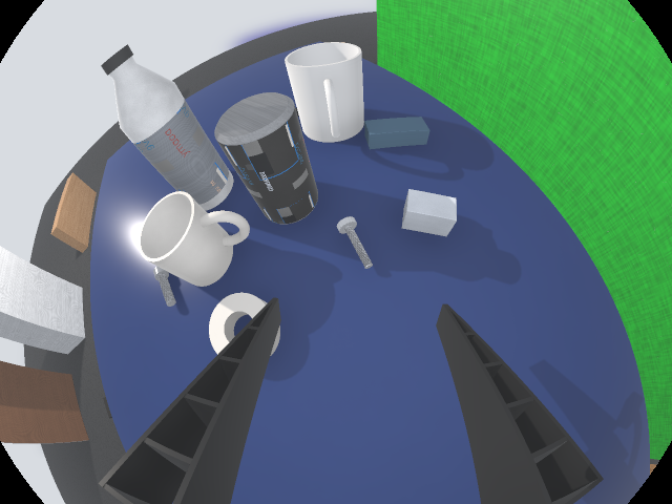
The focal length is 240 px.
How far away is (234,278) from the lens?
23.3 cm

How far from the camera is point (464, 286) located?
206mm

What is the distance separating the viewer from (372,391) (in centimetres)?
18.0

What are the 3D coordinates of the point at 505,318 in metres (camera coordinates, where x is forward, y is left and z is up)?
(0.188, -0.166, -0.065)

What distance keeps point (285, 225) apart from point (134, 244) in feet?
0.815

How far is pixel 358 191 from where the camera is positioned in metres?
0.259

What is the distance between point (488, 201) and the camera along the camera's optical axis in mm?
239

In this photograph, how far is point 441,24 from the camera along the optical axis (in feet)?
1.133

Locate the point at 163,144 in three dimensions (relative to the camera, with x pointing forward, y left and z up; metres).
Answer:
(0.170, 0.164, 0.102)

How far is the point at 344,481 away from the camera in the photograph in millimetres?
145

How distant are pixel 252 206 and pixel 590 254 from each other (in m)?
0.675

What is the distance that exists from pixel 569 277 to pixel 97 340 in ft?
2.140

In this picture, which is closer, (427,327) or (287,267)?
(427,327)

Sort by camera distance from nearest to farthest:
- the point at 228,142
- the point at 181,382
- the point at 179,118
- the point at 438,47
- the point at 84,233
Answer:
the point at 228,142, the point at 179,118, the point at 181,382, the point at 438,47, the point at 84,233

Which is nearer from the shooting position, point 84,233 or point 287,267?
point 287,267

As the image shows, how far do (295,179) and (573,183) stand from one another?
0.540 meters

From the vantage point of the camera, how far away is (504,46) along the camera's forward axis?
265 millimetres
